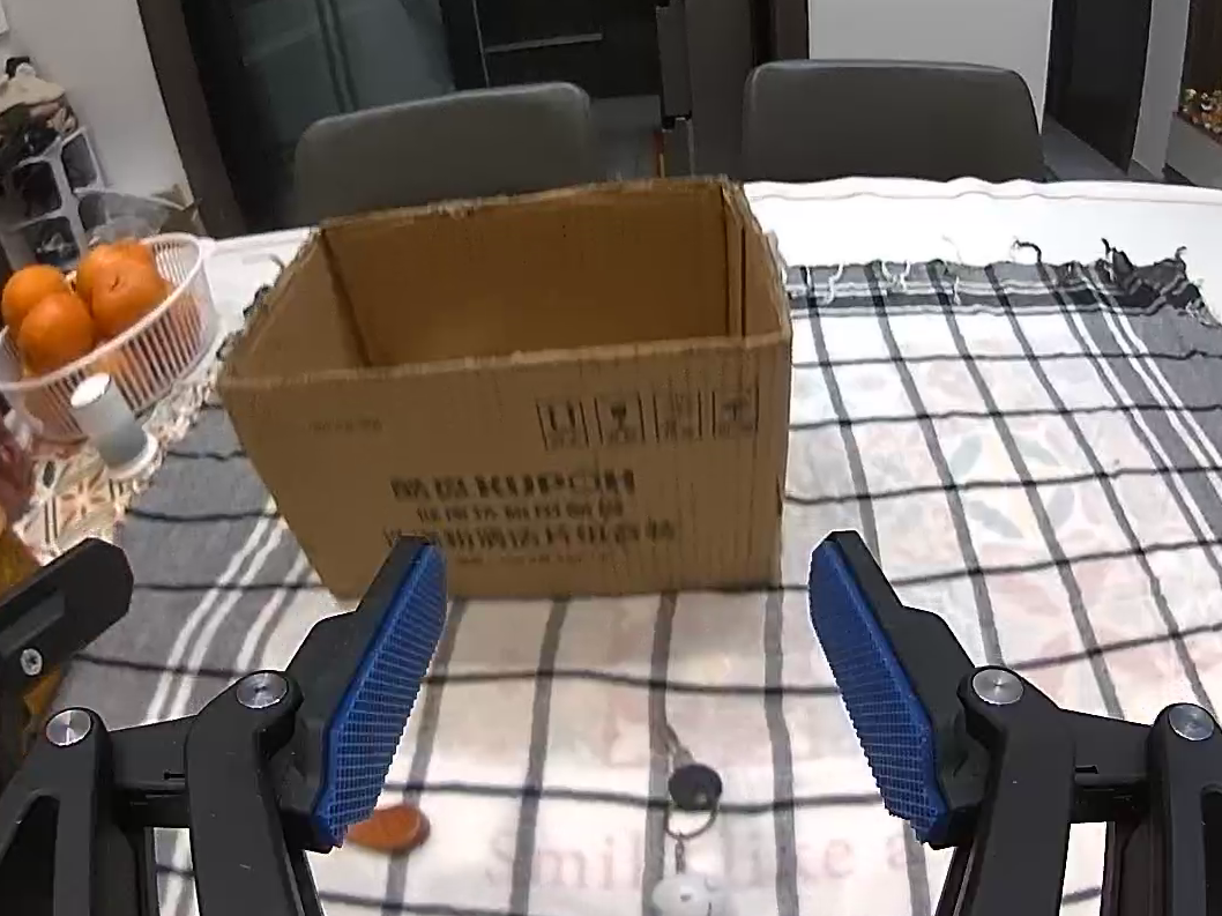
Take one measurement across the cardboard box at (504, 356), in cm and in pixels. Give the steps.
Physical size: about 20.3 cm
Edge pixels: (495, 200), (520, 594)
Apparent size = sqrt((520 - 495)^2 + (594 - 200)^2) = 395 px
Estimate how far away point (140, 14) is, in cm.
131.7
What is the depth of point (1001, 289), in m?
0.527
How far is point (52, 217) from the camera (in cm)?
141.0
